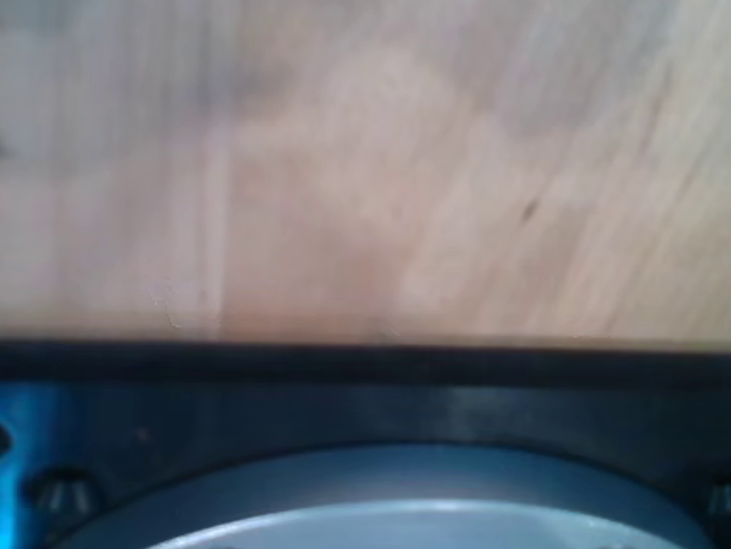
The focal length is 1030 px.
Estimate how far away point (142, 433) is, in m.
0.138
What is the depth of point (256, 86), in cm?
10.5
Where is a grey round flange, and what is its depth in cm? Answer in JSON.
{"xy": [506, 514], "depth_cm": 13.7}
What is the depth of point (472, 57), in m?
0.104
